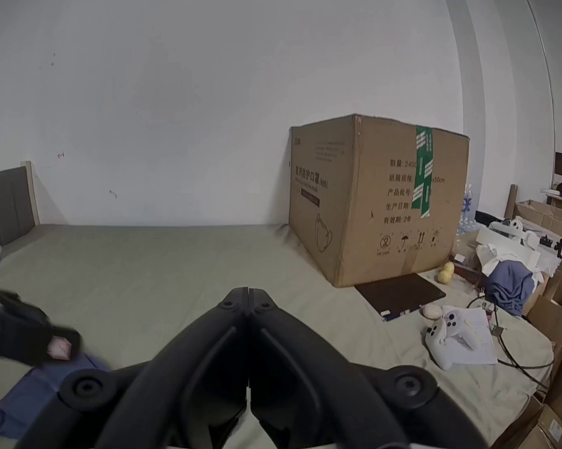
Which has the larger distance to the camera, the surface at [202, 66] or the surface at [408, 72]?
the surface at [408, 72]

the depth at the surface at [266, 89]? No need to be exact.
~39 inches

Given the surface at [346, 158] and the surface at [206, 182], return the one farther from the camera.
the surface at [206, 182]

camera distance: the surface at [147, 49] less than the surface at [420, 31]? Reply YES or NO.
YES

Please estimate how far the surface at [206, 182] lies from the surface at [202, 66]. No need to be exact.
~23 inches

